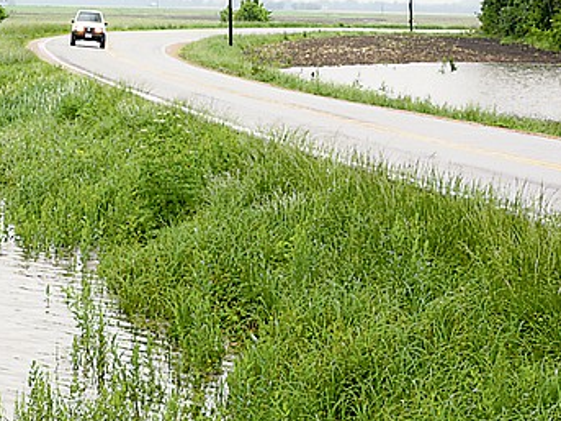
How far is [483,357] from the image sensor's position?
8404mm

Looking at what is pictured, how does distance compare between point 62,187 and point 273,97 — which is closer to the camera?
point 62,187

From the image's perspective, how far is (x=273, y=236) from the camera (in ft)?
39.0

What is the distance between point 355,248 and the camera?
11.0 meters

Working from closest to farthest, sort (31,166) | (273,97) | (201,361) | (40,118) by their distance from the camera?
(201,361) < (31,166) < (40,118) < (273,97)

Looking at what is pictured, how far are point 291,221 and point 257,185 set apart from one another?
1874mm

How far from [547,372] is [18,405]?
3607 millimetres

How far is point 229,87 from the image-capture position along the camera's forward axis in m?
30.2

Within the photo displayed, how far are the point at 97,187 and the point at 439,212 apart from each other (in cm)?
648

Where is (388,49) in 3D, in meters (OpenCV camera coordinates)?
(6.01, -8.99, 65.59)

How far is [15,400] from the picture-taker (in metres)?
8.55

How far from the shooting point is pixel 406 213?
11.4 meters

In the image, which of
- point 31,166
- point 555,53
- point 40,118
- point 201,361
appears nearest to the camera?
point 201,361

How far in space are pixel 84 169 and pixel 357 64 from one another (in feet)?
121

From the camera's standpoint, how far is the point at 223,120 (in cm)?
2009

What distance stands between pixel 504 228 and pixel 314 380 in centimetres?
274

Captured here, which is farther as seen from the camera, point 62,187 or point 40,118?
point 40,118

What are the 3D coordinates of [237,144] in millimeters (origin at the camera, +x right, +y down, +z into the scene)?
(-596, -915, 16230)

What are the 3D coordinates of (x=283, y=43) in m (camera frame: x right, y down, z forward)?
(0.18, -9.38, 65.24)

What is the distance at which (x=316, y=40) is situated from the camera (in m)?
69.5

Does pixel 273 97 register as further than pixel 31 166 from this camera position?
Yes

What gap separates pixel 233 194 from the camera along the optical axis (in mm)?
13943

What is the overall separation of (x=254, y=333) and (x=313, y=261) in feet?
3.33
